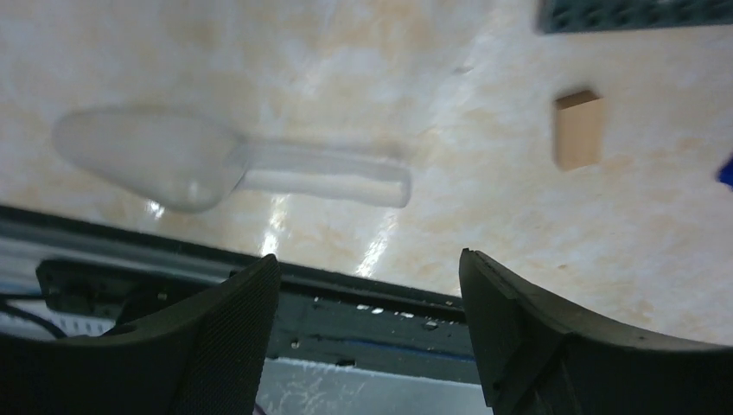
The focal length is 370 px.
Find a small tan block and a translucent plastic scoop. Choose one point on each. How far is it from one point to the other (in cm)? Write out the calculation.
Small tan block: pixel (578, 108), depth ~ 22.8 cm
Translucent plastic scoop: pixel (161, 151), depth ~ 24.9 cm
Offset across the image ~ 27.0 cm
Depth offset = 24.9 - 22.8 = 2.1 cm
Straight-line distance = sqrt(offset across the image**2 + depth offset**2) = sqrt(27.0**2 + 2.1**2) = 27.1 cm
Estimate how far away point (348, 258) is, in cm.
32.8
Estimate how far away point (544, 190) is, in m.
0.28
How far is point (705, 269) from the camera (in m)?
0.36
